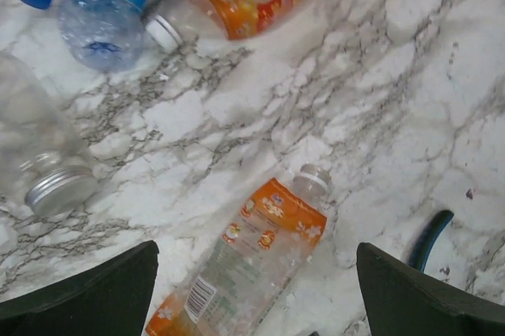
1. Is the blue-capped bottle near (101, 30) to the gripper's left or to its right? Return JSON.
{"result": "left"}
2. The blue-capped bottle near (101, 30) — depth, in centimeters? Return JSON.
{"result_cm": 28.6}
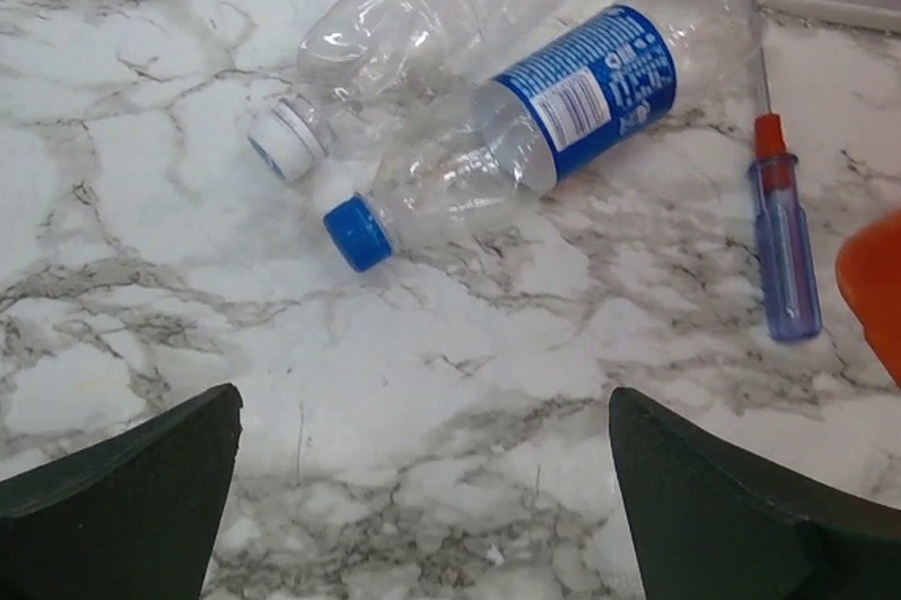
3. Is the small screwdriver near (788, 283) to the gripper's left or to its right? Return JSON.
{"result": "right"}
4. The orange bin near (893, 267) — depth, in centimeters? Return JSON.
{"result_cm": 28.9}
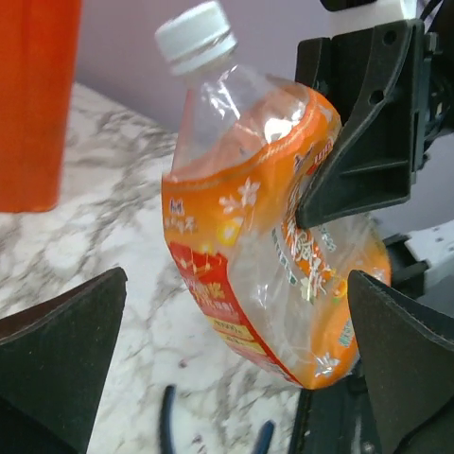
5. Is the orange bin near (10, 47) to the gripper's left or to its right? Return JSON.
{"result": "left"}
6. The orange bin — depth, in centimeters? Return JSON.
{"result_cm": 33.4}
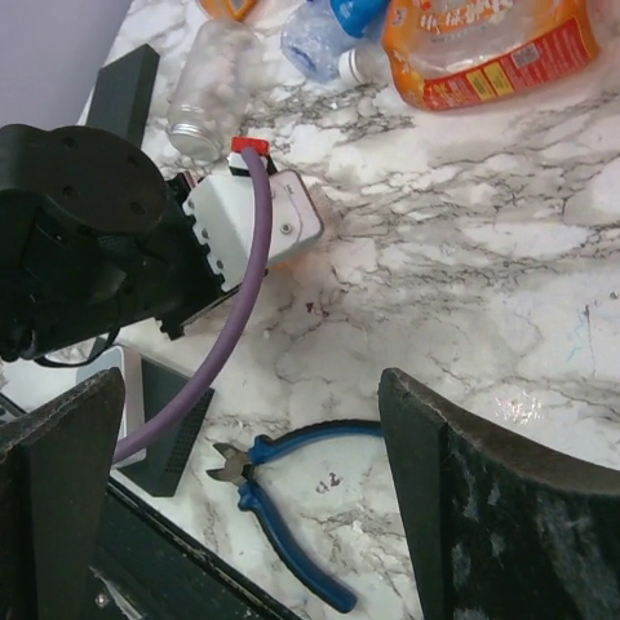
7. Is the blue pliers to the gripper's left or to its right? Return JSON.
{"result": "left"}
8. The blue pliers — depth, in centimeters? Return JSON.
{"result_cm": 38.5}
